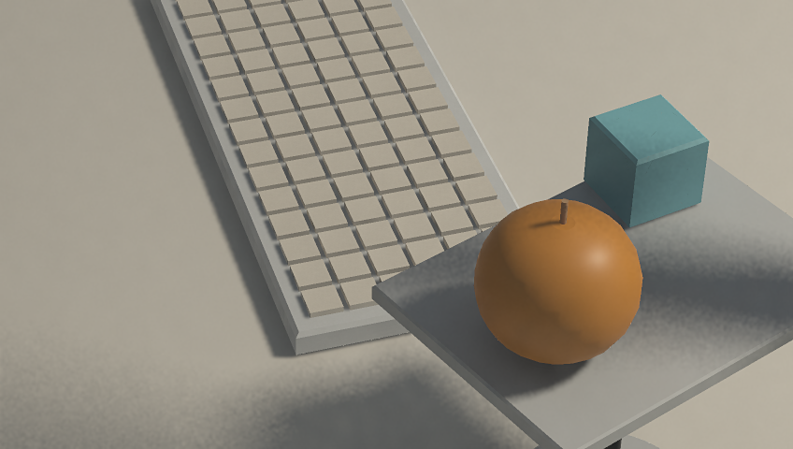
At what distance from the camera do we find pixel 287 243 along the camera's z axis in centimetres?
110.2

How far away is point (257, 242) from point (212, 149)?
87 mm

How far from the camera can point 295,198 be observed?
1.128 metres

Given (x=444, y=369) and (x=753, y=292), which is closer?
(x=753, y=292)

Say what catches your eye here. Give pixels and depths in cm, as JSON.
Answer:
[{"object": "keyboard", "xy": [334, 150], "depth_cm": 115.9}]

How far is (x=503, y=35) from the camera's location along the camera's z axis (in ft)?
4.155

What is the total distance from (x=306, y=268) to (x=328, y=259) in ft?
0.043

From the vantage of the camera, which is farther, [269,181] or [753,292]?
[269,181]

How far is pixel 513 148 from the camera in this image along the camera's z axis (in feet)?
3.903

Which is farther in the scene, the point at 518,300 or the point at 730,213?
the point at 730,213

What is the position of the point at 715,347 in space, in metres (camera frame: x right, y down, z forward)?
(0.122, 0.047, 0.887)

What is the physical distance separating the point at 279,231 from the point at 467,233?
9.0 centimetres

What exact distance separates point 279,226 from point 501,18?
9.15 inches

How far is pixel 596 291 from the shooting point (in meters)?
0.842

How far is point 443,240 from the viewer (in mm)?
1110

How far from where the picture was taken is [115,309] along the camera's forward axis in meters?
1.090

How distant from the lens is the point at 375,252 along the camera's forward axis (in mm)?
1099

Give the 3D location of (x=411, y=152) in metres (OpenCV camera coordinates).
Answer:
(0.008, -0.036, 1.158)
